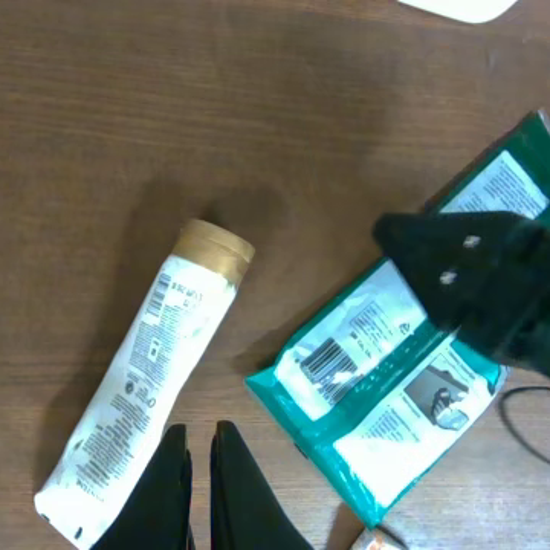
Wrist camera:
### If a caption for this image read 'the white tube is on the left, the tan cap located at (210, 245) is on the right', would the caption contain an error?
no

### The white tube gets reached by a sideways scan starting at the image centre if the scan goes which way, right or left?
left

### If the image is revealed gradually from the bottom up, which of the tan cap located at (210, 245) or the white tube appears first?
the white tube

